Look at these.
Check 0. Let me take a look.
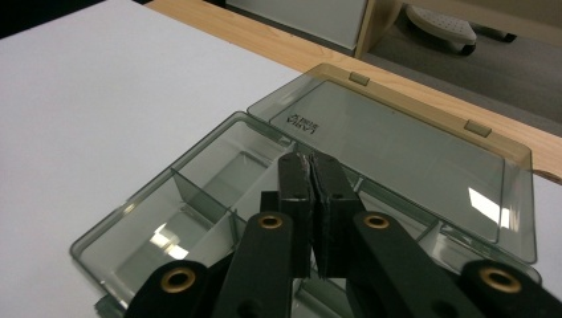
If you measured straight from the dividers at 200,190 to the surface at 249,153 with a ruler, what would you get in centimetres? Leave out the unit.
7.6
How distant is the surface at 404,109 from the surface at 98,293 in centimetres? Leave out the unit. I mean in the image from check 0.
27.3
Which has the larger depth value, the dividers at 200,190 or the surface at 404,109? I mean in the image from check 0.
surface at 404,109
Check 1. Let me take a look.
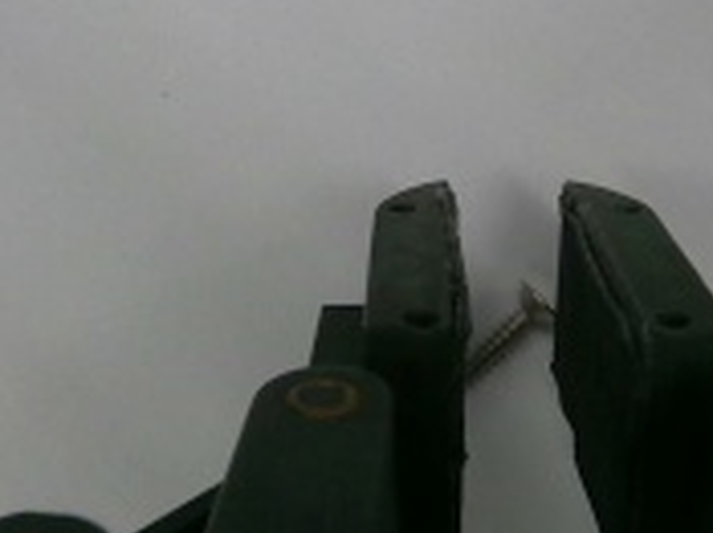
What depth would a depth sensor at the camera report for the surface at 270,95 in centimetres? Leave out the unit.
12.2
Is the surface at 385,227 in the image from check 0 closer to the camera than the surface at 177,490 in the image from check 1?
Yes
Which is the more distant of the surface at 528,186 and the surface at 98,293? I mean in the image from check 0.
surface at 528,186
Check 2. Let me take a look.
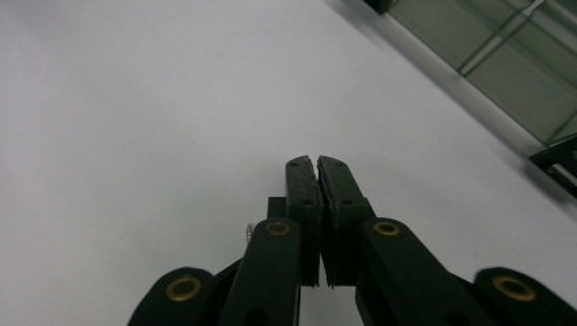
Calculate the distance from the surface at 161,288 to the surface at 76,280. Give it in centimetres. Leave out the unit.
9.7
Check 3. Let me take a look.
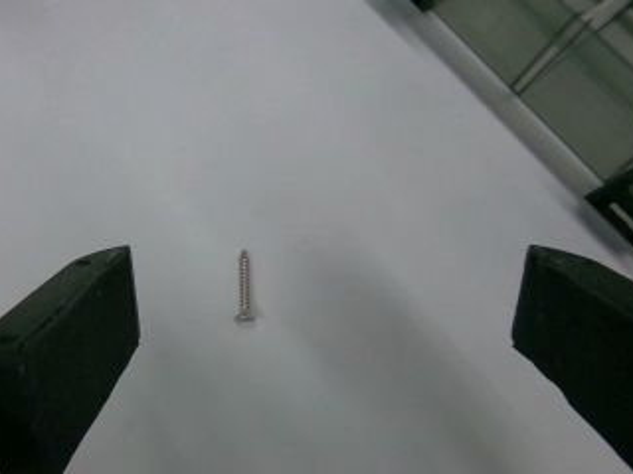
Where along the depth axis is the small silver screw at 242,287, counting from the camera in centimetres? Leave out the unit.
14.6
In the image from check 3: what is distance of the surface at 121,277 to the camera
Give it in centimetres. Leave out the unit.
8.1
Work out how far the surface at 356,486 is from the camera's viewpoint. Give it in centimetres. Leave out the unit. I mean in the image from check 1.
6.2
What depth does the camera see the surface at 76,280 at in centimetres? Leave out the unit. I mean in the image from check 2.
12.3
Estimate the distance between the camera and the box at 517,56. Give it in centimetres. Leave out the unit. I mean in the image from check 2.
10.6
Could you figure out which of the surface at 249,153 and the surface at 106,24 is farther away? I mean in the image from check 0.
surface at 106,24
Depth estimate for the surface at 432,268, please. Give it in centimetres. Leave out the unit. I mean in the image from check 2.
5.6
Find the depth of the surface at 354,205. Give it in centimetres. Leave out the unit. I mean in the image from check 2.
7.5
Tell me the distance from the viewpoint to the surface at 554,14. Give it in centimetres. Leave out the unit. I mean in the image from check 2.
14.2
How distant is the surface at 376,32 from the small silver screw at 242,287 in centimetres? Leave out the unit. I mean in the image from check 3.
11.3
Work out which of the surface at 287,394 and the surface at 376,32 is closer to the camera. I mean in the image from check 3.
surface at 287,394
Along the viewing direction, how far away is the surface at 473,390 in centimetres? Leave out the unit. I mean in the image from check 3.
14.4
